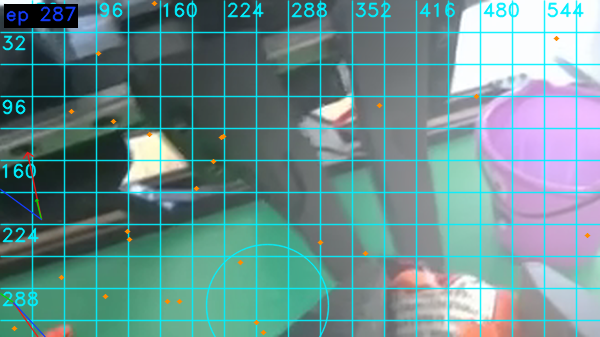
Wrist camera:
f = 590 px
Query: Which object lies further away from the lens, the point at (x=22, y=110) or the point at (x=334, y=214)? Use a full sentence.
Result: Of the point at (x=22, y=110) and the point at (x=334, y=214), the one with the larger depth is the point at (x=22, y=110).
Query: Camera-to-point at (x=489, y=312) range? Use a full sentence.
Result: The picture puts the point at (x=489, y=312) at a depth of 9.8 cm.
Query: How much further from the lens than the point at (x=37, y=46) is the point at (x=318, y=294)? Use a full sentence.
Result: The front-to-back separation from the point at (x=37, y=46) back to the point at (x=318, y=294) is 43.2 cm.
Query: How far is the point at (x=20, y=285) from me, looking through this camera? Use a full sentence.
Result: The camera sees the point at (x=20, y=285) at a depth of 64.1 cm.
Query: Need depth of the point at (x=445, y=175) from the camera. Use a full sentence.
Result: The point at (x=445, y=175) lies at roughly 69.0 cm from the camera.
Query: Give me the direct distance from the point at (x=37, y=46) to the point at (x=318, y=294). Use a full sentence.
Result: A string stretched from the point at (x=37, y=46) to the point at (x=318, y=294) would measure 46.3 cm.
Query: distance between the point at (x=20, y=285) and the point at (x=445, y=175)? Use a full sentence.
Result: The distance of the point at (x=20, y=285) from the point at (x=445, y=175) is about 45.9 cm.
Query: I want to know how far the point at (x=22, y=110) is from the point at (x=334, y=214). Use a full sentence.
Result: The real-world distance between the point at (x=22, y=110) and the point at (x=334, y=214) is approximately 8.1 cm.
